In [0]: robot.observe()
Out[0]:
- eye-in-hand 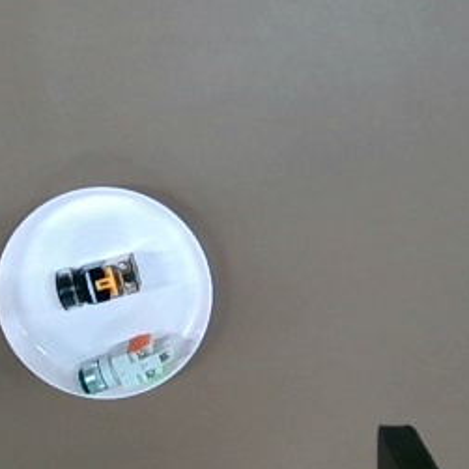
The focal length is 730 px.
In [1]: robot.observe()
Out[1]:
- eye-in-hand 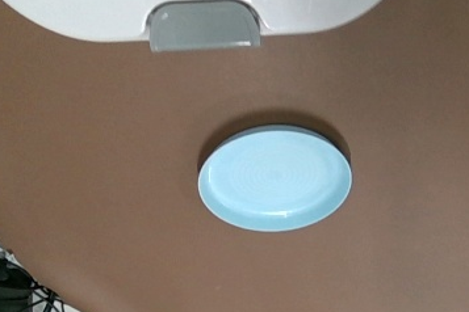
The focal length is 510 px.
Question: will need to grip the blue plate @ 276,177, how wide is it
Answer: About 18.8 centimeters

